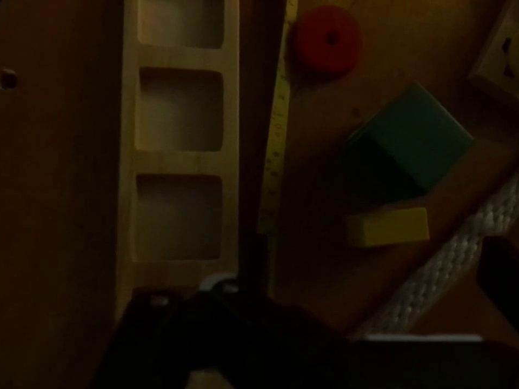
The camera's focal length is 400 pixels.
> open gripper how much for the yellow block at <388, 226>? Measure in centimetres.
1.6 centimetres
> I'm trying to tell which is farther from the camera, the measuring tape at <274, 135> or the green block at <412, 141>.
The measuring tape
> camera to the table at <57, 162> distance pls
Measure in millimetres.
188 millimetres
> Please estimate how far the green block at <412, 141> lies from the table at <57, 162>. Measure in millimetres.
162 millimetres
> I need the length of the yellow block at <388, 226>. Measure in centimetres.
3.9 centimetres
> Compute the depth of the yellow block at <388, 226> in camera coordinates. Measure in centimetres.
18.3 centimetres
